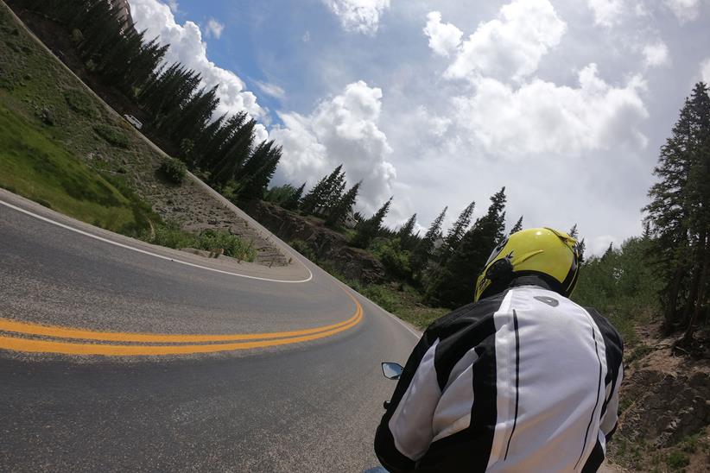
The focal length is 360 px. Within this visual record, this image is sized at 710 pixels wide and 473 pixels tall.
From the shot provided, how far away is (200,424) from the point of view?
372 centimetres

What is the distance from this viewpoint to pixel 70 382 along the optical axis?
3.24 metres

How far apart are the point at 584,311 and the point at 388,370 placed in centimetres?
150

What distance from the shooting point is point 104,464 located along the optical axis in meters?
2.68

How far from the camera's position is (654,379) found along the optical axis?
11602 mm

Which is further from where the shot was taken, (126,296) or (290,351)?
(290,351)

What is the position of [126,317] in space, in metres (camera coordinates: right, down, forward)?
(-3.15, 1.11, 5.02)

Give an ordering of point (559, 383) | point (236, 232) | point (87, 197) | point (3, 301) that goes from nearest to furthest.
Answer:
point (559, 383)
point (3, 301)
point (87, 197)
point (236, 232)

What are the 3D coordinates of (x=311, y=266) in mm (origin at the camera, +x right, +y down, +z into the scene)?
(-4205, 2873, 35062)

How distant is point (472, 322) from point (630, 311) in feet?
76.8

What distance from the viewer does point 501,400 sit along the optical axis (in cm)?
125

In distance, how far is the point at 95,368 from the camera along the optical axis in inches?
144

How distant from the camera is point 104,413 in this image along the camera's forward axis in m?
3.14

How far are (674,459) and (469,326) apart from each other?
1117 cm

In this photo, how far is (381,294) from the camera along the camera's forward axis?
1727 inches

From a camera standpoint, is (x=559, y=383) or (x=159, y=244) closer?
(x=559, y=383)

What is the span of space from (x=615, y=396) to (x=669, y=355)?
15.0 metres

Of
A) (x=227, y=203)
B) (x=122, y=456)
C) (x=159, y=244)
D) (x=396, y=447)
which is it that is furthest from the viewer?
(x=227, y=203)

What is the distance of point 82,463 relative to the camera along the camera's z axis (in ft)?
8.51

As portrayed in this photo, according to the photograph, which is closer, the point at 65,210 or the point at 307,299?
the point at 307,299

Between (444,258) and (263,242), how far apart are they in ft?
155

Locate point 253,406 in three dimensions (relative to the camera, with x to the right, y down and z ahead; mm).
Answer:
(-1282, 2155, 4594)

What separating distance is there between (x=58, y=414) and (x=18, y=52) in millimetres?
65583
